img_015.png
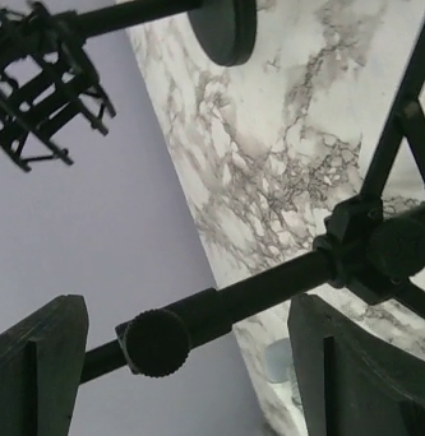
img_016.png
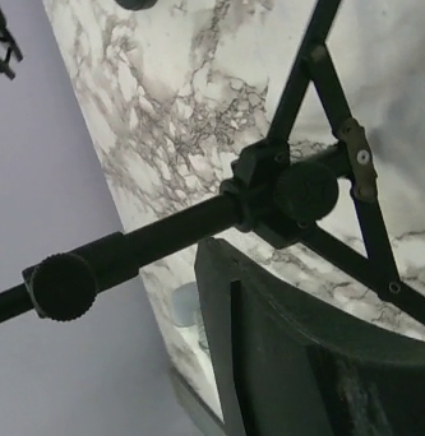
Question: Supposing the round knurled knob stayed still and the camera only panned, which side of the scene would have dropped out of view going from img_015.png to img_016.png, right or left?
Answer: Left.

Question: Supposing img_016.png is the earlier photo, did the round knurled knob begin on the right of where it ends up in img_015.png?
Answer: No.

